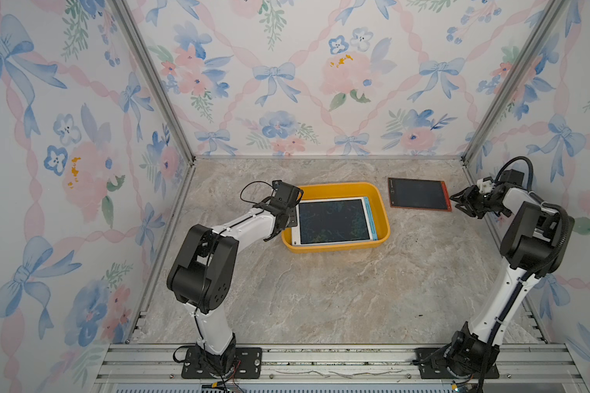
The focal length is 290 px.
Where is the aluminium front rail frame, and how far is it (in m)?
(290, 374), 0.743 m
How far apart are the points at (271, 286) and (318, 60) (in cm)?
73.3
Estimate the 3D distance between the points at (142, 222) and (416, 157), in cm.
108.4
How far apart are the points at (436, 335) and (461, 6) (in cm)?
92.9
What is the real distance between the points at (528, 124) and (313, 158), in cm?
75.5
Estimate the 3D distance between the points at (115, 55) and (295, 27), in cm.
51.4
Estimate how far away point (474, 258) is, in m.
0.944
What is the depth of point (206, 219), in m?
1.039
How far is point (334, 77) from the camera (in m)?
0.983
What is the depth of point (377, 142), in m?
1.215
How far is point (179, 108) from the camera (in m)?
1.081
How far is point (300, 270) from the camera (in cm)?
92.3
